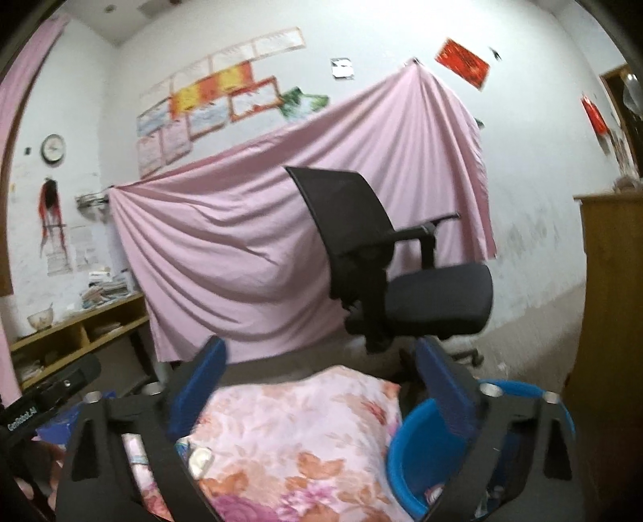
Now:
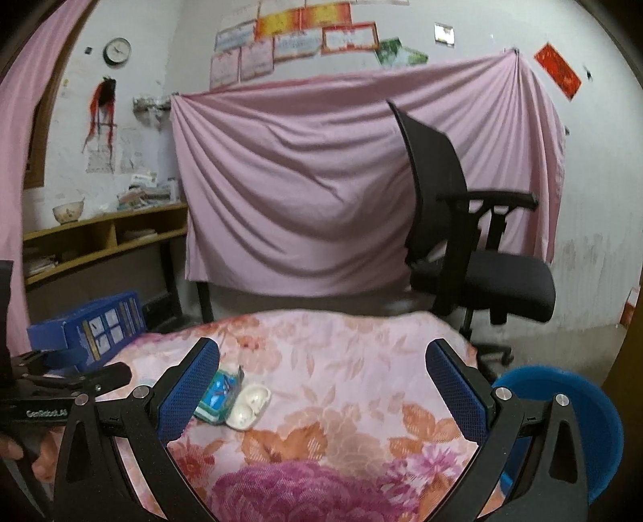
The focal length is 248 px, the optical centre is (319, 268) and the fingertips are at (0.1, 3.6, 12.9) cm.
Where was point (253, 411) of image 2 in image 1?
[200, 467]
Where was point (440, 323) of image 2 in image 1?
[346, 376]
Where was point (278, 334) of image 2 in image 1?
[218, 409]
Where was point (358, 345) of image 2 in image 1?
[273, 409]
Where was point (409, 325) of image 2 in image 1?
[313, 386]
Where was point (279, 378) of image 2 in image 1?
[220, 442]
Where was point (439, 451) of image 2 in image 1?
[319, 486]
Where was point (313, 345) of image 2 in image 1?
[242, 414]
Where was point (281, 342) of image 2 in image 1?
[221, 415]
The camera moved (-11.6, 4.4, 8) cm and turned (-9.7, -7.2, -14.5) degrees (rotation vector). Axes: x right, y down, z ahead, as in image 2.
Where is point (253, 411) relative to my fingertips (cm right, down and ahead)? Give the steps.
Same point in image 1: (200, 467)
Lens distortion: too large to triangulate
Depth ≈ 19.2 cm
Right of the camera ≈ -6.0 cm
Down from the camera ≈ 13.1 cm
Offset = (right, down, depth) - fingertips = (-6.0, 13.1, 19.2) - (0.1, 3.6, 12.9) = (-6.1, 9.5, 6.3) cm
Between the fingers? no
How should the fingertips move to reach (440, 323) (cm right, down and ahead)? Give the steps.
Same point in image 1: (346, 376)
Lens distortion: too large to triangulate
Depth ≈ 32.0 cm
Right of the camera ≈ 17.5 cm
Down from the camera ≈ 8.0 cm
Offset = (right, down, depth) - fingertips = (17.5, 8.0, 32.0) - (0.1, 3.6, 12.9) = (17.4, 4.4, 19.1) cm
Between the fingers? no
